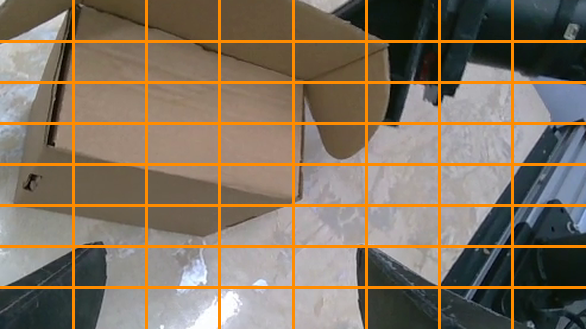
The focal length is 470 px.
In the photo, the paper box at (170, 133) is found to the left of the gripper.
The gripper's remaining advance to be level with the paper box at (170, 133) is 5.5 cm.
